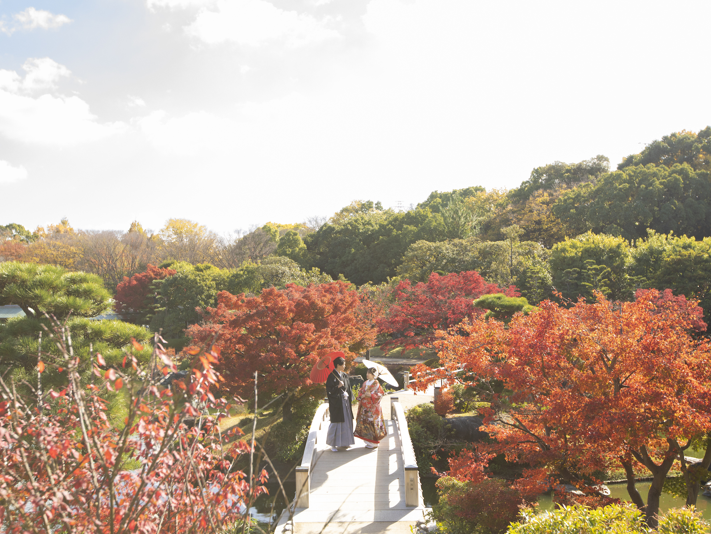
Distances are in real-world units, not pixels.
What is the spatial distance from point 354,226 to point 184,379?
2840 cm

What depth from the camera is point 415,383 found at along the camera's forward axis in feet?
23.3

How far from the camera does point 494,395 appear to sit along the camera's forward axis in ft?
20.6

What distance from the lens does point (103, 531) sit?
2.06 metres

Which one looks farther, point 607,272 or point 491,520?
point 607,272

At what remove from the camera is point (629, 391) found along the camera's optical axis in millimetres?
4615

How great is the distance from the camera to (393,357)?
17539 mm

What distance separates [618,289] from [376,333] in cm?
935

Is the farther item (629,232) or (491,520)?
(629,232)

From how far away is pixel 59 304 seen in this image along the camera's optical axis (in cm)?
552

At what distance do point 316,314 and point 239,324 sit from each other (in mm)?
1842

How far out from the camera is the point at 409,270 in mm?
23308

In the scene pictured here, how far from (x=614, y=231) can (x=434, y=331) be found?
1212 centimetres

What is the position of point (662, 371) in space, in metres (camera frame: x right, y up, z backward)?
(3.21, -1.10, -4.60)

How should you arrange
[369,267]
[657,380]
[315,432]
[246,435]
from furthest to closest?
[369,267]
[246,435]
[315,432]
[657,380]

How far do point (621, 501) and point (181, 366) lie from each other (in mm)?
16802

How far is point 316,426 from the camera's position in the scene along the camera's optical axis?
7992 millimetres

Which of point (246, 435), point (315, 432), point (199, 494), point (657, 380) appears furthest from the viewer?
point (246, 435)

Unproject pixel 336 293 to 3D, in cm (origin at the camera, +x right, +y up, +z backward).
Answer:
(-60, -81, -1316)

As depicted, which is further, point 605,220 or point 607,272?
point 605,220

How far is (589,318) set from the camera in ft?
20.1

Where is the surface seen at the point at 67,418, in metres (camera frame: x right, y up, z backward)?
(-1.96, -1.02, -2.88)

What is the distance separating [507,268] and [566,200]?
260 inches
